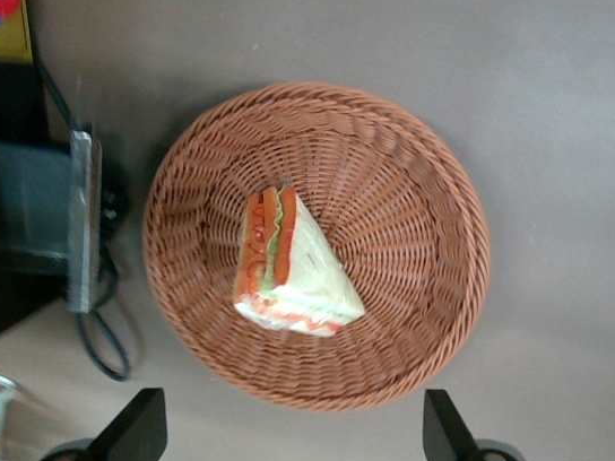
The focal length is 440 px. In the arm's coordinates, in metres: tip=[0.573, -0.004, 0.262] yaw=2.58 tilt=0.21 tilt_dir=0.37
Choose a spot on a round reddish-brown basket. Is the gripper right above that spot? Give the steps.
Round reddish-brown basket: pixel (391, 198)
Spot straight below the gripper: (348, 225)
Offset right in the image ≈ 0.037 m
Offset up in the image ≈ 0.023 m
Image right, in the arm's axes = (cos(yaw), sin(yaw)) = (cos(2.58), sin(2.58)) = (-0.846, 0.533)
Image up, in the arm's axes = (-sin(yaw), cos(yaw)) = (-0.533, -0.846)
Move = offset right × image right + offset up × image up = 0.037 × (-0.846, 0.533) + 0.023 × (-0.533, -0.846) = (-0.044, 0.000) m
Target = tip + move = (0.573, -0.004) + (-0.044, 0.000) = (0.529, -0.004) m
Distance to move = √((-0.044)² + 0.000²) = 0.044 m
Lined up (within 0.02 m)? 0.044 ≥ 0.02, so no
